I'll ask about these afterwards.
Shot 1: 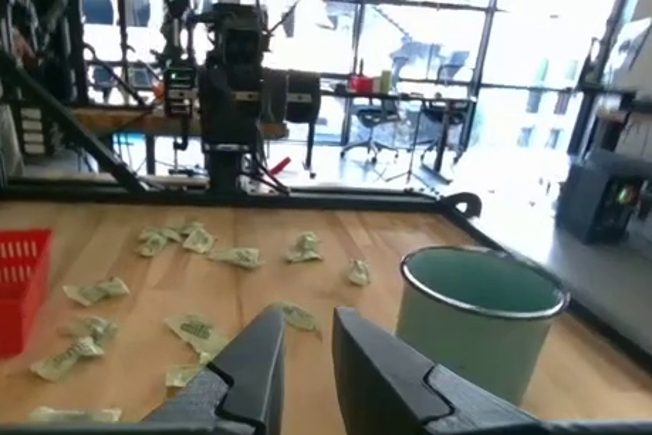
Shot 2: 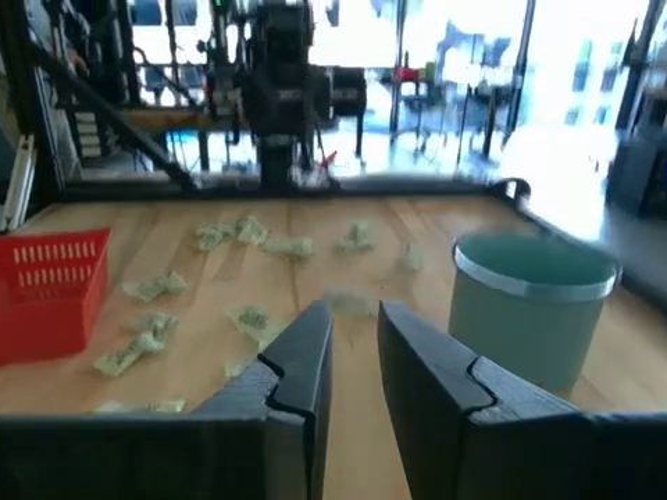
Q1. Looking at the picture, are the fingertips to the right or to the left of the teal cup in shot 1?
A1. Left

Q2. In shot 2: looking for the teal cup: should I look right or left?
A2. Right

